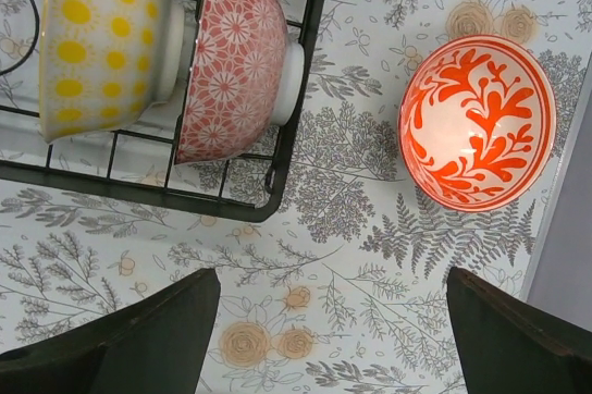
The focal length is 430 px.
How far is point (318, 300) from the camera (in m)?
0.34
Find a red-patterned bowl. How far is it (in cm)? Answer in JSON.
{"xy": [477, 119], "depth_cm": 32.5}
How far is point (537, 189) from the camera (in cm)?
36.5
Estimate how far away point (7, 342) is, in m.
0.30
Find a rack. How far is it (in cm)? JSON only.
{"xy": [220, 204], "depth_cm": 27.3}
